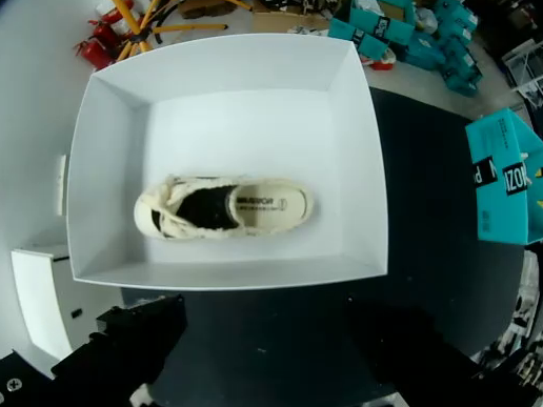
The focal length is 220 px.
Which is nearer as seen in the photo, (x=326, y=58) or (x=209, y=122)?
(x=326, y=58)

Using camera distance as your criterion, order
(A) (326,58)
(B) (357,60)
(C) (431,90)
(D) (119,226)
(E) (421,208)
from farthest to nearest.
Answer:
(C) (431,90) → (E) (421,208) → (D) (119,226) → (A) (326,58) → (B) (357,60)

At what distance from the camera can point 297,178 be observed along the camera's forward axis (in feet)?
1.146

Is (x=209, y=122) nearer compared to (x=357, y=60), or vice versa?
(x=357, y=60)

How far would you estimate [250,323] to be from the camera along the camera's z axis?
0.330 m

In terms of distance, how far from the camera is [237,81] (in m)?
0.328

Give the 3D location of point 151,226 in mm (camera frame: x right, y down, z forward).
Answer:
(-171, 30, 282)

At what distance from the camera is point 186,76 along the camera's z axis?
289 millimetres

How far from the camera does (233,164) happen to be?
1.136 feet

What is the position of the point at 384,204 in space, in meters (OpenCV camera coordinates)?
(0.118, -0.001, 0.211)

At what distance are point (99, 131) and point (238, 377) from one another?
1.602 feet

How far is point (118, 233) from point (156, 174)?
0.401 feet

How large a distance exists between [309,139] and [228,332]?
0.353 metres

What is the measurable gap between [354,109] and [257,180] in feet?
0.533

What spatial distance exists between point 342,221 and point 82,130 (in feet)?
1.365

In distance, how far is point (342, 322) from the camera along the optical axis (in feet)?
1.103

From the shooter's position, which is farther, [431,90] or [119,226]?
[431,90]

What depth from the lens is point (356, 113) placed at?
259 mm

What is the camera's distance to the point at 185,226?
0.819 ft

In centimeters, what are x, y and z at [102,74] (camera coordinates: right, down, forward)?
(-24.6, -20.1, 21.6)

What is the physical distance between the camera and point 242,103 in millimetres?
354

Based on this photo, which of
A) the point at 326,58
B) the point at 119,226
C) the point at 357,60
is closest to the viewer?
the point at 357,60

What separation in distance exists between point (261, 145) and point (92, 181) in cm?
27.1
